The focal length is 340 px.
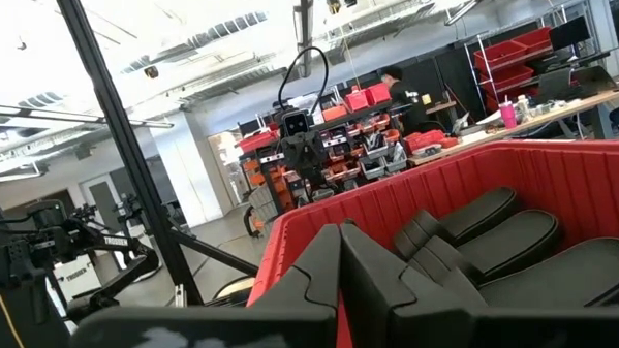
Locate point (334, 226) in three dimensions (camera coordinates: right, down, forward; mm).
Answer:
(8, 16, 102)

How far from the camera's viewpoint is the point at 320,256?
0.078 meters

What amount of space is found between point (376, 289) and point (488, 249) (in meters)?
0.449

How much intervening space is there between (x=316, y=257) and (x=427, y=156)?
242.6 cm

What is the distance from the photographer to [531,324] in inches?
1.35

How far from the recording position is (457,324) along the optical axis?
0.039 meters

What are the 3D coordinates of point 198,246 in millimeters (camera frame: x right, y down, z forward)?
(-251, 164, 747)

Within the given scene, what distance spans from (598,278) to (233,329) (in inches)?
15.25

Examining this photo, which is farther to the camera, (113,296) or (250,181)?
(250,181)

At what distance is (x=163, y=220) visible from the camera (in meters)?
0.733

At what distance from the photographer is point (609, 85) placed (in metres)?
2.441

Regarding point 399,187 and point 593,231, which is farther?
point 399,187

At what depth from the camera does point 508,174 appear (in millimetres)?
585

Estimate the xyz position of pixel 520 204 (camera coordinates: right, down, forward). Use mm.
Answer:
(333, 49, 528)

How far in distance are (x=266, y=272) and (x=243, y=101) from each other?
533.1 cm

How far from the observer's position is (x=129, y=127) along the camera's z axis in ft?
2.371

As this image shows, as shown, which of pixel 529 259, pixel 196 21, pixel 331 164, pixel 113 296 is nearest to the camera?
pixel 529 259

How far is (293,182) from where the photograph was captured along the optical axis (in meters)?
2.623

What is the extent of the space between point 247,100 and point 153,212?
4.914 m

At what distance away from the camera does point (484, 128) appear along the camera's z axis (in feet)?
8.251

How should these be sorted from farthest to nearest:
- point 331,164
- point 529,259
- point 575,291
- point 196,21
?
point 196,21
point 331,164
point 529,259
point 575,291

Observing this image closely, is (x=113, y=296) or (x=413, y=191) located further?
(x=113, y=296)

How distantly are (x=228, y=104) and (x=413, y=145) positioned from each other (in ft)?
12.053
